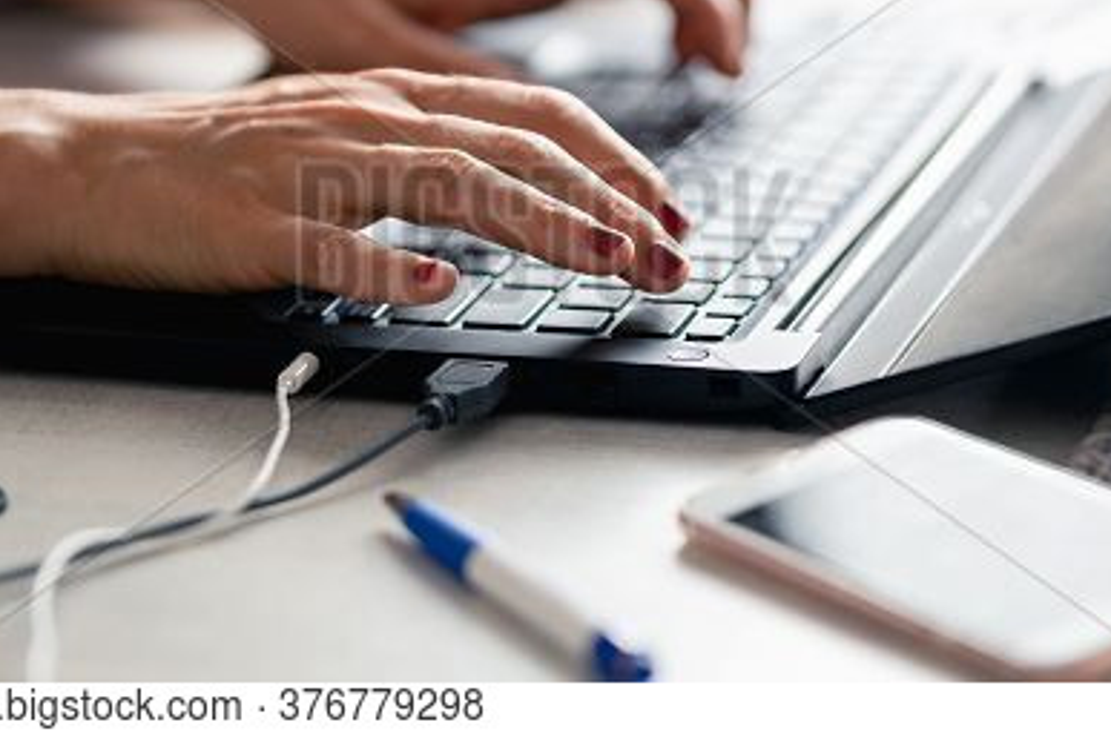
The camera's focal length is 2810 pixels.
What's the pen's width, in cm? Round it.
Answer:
1 cm
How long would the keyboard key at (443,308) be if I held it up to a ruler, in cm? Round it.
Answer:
3 cm
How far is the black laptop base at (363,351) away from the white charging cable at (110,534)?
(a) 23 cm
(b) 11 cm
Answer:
(b) 11 cm
